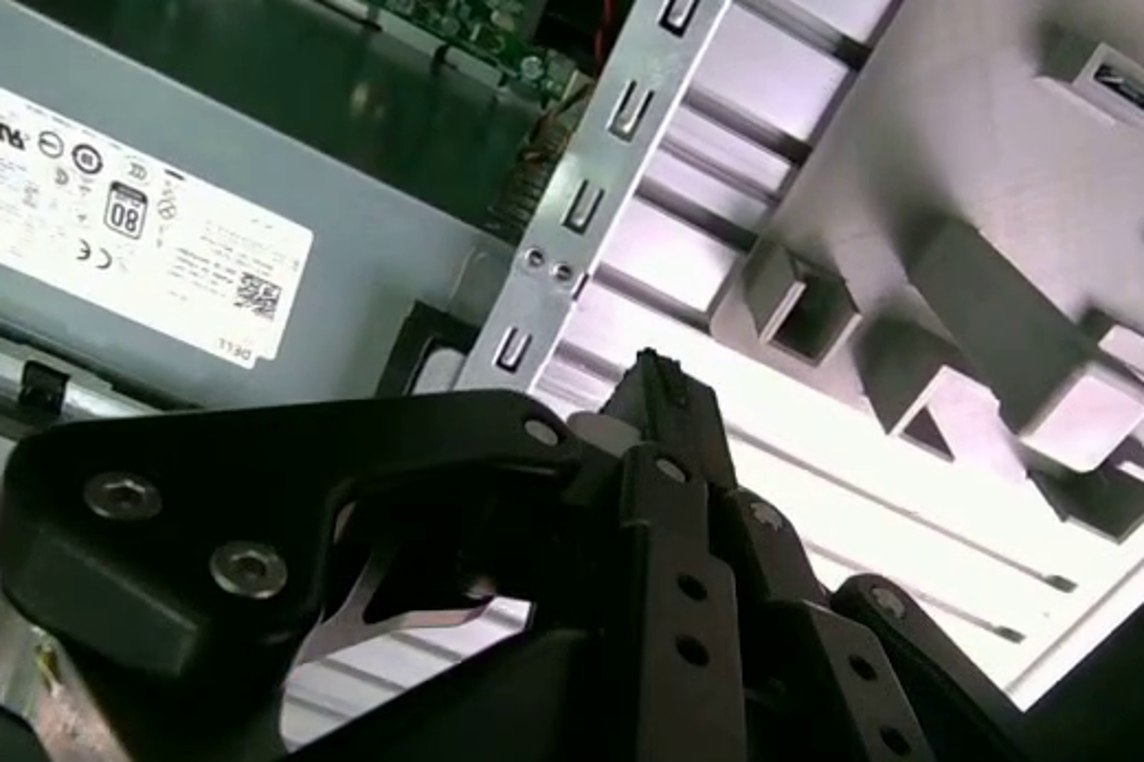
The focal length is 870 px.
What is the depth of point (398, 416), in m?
0.107
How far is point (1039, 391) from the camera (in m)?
0.239
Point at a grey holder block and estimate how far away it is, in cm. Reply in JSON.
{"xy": [1072, 405], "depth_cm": 23.3}
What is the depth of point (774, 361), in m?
0.382
